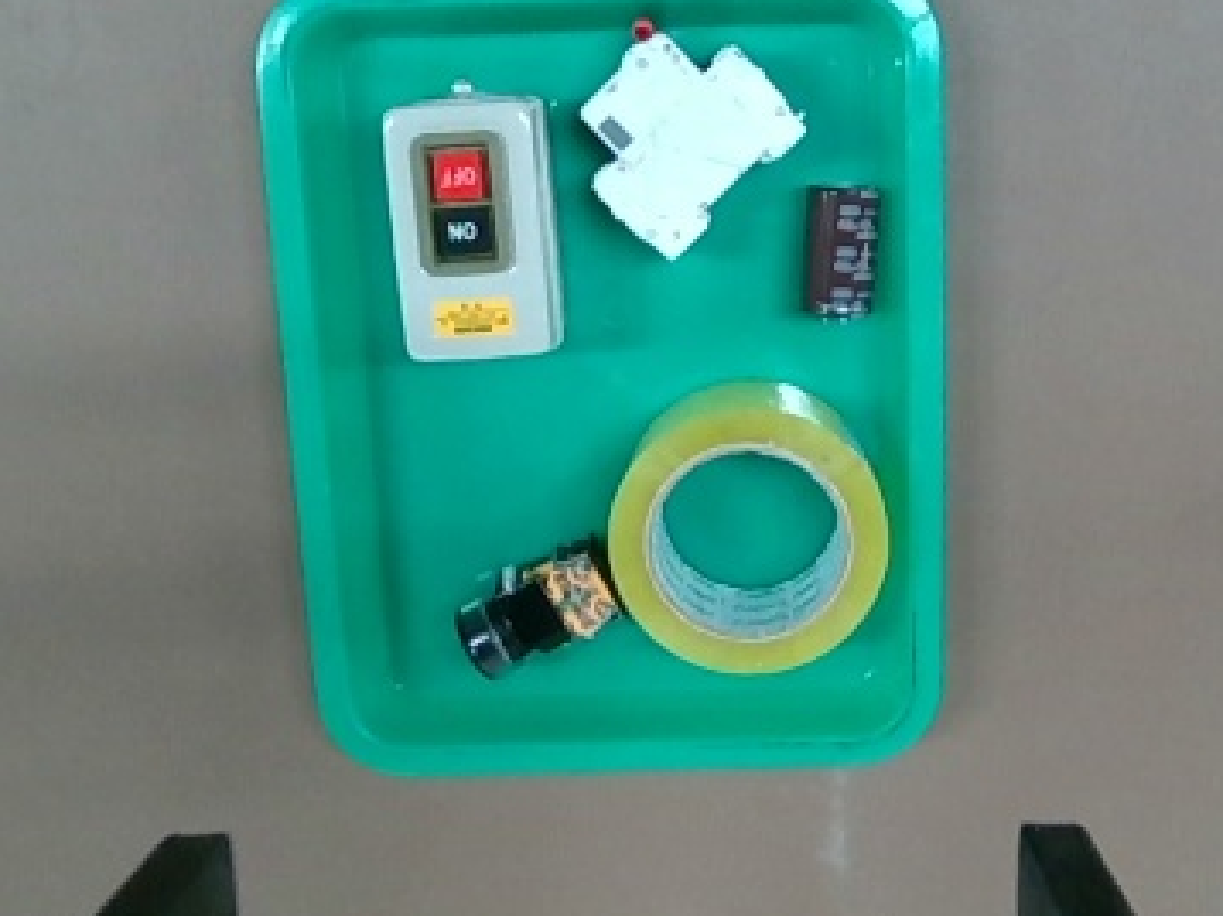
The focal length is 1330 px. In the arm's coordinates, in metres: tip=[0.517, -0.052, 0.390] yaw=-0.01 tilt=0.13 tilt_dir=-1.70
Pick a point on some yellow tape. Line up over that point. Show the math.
Yellow tape: at (719, 627)
Going straight down, the gripper lands at: (707, 300)
Error right in the image ≈ 0.003 m
Error up in the image ≈ -0.127 m
Image right, in the arm's axes = (cos(yaw), sin(yaw)) = (cos(-0.01), sin(-0.01)) = (1.000, -0.010)
Image up, in the arm's axes = (-sin(yaw), cos(yaw)) = (0.010, 1.000)
Move = error right · image right + error up · image up = 0.003 · (1.000, -0.010) + (-0.127) · (0.010, 1.000) = (0.002, -0.127) m
New position = tip + move = (0.517, -0.052) + (0.002, -0.127) = (0.519, -0.179) m
Length of the move = √(0.002² + (-0.127)²) = 0.127 m
Already lined up (within 0.02 m)? 0.127 ≥ 0.02, so no
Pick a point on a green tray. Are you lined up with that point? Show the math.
Green tray: at (445, 473)
Going straight down, the gripper lands at: (707, 300)
Error right in the image ≈ -0.113 m
Error up in the image ≈ -0.073 m
Image right, in the arm's axes = (cos(yaw), sin(yaw)) = (cos(-0.01), sin(-0.01)) = (1.000, -0.010)
Image up, in the arm's axes = (-sin(yaw), cos(yaw)) = (0.010, 1.000)
Move = error right · image right + error up · image up = -0.113 · (1.000, -0.010) + (-0.073) · (0.010, 1.000) = (-0.114, -0.072) m
New position = tip + move = (0.517, -0.052) + (-0.114, -0.072) = (0.403, -0.124) m
Length of the move = √((-0.114)² + (-0.072)²) = 0.135 m
Lined up (within 0.02 m)? 0.135 ≥ 0.02, so no
